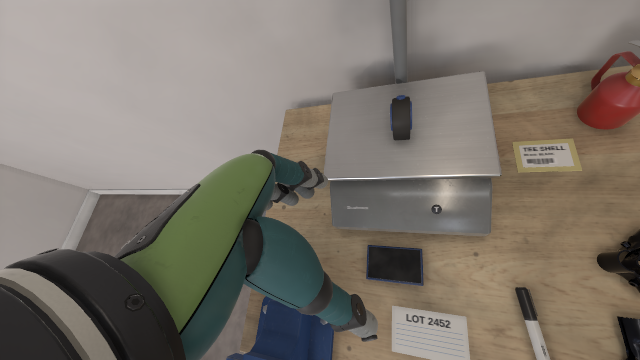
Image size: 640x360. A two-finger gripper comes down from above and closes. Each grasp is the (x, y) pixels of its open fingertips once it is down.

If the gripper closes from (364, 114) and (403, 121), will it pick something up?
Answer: No

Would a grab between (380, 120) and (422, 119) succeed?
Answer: Yes

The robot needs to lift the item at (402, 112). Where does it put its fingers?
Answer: [[385, 119], [417, 116]]

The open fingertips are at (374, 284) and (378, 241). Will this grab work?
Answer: Yes

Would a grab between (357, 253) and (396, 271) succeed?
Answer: No

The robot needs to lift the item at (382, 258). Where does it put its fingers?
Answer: [[410, 243], [413, 289]]

